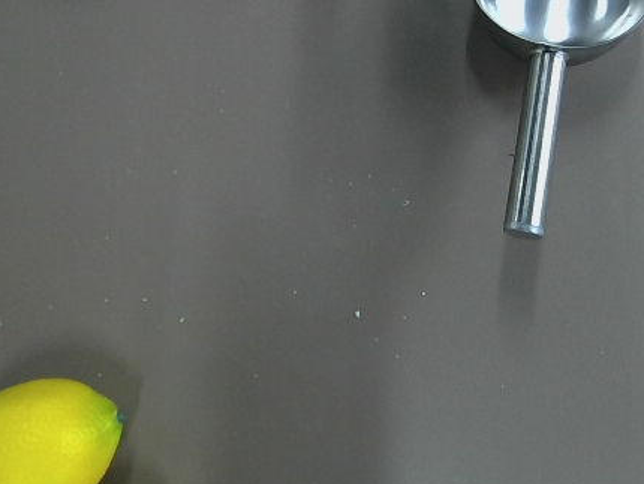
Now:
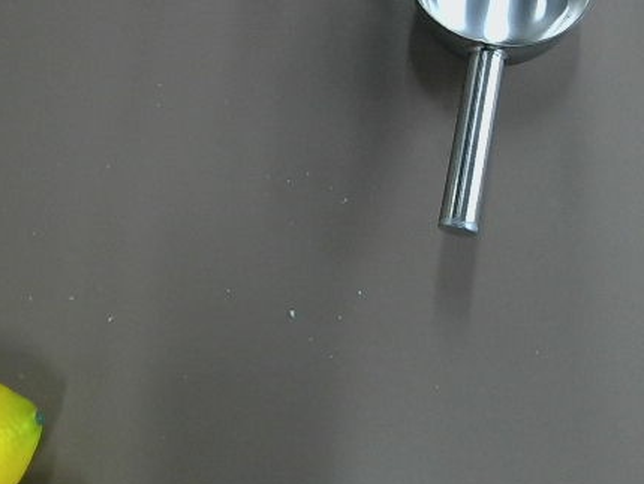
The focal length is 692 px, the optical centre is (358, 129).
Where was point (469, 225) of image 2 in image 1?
[535, 229]
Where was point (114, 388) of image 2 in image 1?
[188, 387]
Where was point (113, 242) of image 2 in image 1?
[182, 245]
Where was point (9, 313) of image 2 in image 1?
[87, 315]
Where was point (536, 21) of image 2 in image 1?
[597, 21]
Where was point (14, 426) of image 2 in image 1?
[97, 424]
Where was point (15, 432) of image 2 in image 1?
[99, 430]
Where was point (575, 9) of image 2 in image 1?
[637, 8]
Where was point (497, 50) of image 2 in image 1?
[559, 51]
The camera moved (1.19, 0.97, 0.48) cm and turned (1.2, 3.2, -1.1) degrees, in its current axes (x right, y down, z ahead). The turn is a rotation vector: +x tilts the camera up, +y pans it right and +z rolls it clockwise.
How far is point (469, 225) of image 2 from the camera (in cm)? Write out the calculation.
Same point in image 1: (535, 229)
Lens distortion: small
Without the rotation = (535, 229) rotated by (-1.2, -3.2, 1.1) degrees = (493, 245)
Parallax in x = 493 − 469 = 24 px
Pixels from centre = 493 − 358 = 135 px
Depth = (focal length × move right − pixels from centre × move ahead) ÷ parallax = (692 × 1.19 − 135 × 0.48) ÷ 24 = (823.48 − 64.8) ÷ 24 = 758.68 ÷ 24 = 31.6 cm
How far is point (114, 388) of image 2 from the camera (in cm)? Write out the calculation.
Same point in image 1: (188, 387)
Lens distortion: small
Without the rotation = (188, 387) rotated by (-1.2, -3.2, 1.1) degrees = (140, 404)
Parallax in x = 140 − 114 = 26 px
Pixels from centre = 140 − 358 = -218 px
Depth = (focal length × move right − pixels from centre × move ahead) ÷ parallax = (692 × 1.19 − (-218) × 0.48) ÷ 26 = (823.48 − (-104.64)) ÷ 26 = 928.12 ÷ 26 = 35.7 cm
